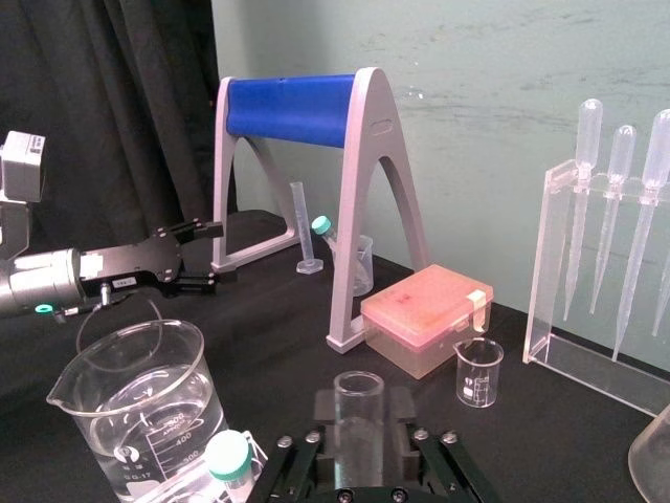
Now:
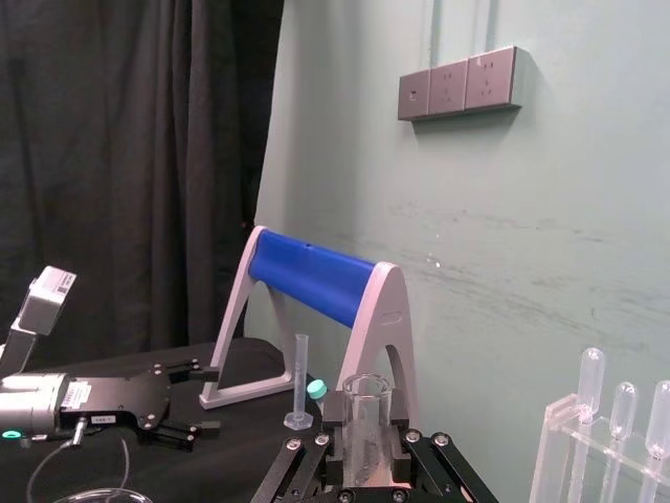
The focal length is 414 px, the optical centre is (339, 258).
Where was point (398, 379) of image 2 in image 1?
[398, 195]
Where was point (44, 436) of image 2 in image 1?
[75, 309]
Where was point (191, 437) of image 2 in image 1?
[211, 281]
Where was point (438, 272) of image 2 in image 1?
[422, 104]
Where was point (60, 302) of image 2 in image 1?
[37, 166]
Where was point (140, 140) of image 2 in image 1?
[68, 20]
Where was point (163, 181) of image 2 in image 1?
[110, 64]
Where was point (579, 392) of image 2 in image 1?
[577, 149]
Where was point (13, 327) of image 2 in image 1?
[1, 199]
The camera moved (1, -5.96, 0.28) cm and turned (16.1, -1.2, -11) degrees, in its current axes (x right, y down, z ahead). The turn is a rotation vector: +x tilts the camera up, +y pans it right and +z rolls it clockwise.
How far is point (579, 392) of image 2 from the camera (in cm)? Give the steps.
In image 1: (577, 149)
Lens distortion: small
Corrected for the turn = (577, 149) rotated by (-16.1, 1.2, 11) degrees = (589, 314)
Shift in y = 314 - 392 = -78 px
Pixels from centre = 314 - 258 = 56 px
Depth = (focal length * move down - pixels from centre * move ahead) / shift = (414 * (-5.96) - 56 * 0.28) / (-78) = (-2467.44 - 15.68) / (-78) = -2483.12 / (-78) = 31.8 cm
